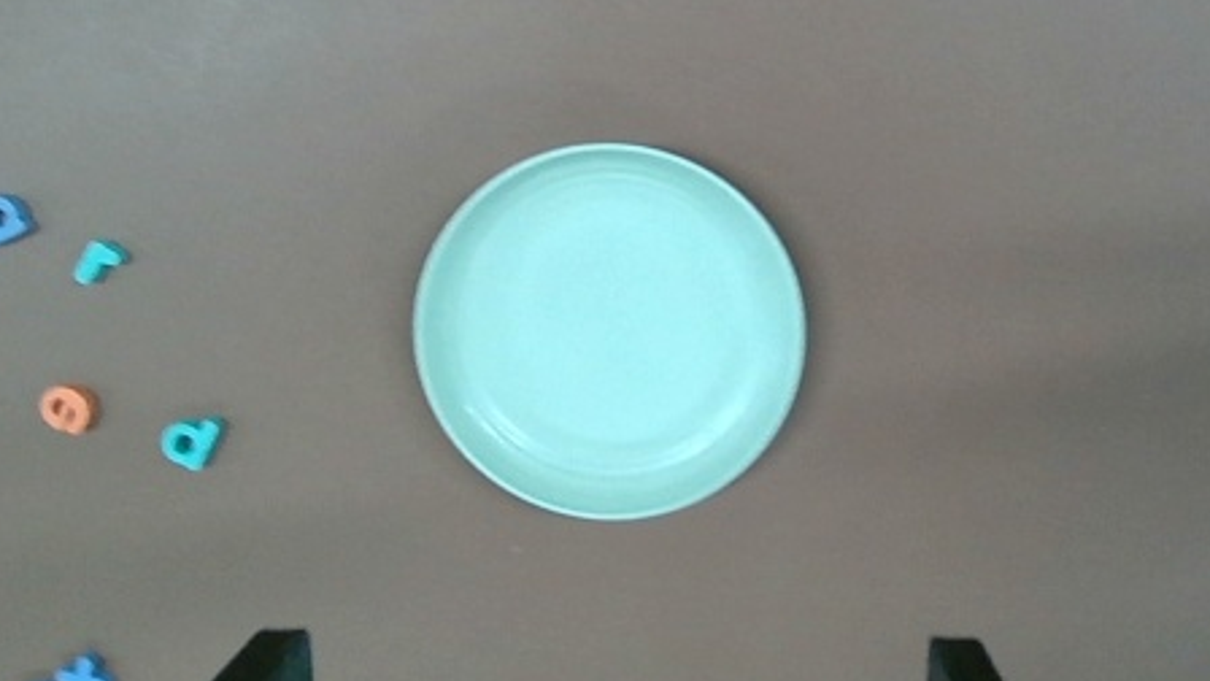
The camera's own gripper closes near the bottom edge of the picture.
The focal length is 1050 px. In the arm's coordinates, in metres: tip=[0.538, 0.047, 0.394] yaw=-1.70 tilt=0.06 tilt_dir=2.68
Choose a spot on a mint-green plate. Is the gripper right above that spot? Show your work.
Mint-green plate: pixel (611, 309)
Going straight down, the gripper lands at: (684, 266)
Gap right in the image ≈ -0.039 m
Gap up in the image ≈ -0.023 m
Image right, in the arm's axes = (cos(yaw), sin(yaw)) = (cos(-1.70), sin(-1.70)) = (-0.129, -0.992)
Image up, in the arm's axes = (-sin(yaw), cos(yaw)) = (0.992, -0.129)
Move = gap right × image right + gap up × image up = -0.039 × (-0.129, -0.992) + (-0.023) × (0.992, -0.129) = (-0.018, 0.042) m
New position = tip + move = (0.538, 0.047) + (-0.018, 0.042) = (0.520, 0.089) m
Length of the move = √((-0.018)² + 0.042²) = 0.046 m
Lined up (within 0.02 m)? 0.046 ≥ 0.02, so no
